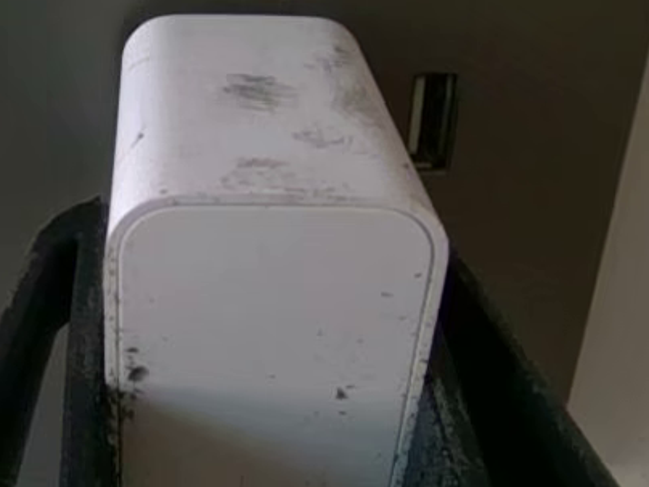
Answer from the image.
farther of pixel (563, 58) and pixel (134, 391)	pixel (563, 58)
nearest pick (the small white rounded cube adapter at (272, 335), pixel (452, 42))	the small white rounded cube adapter at (272, 335)
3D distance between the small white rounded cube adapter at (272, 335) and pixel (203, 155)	1.8 cm
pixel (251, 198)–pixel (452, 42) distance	5.2 cm
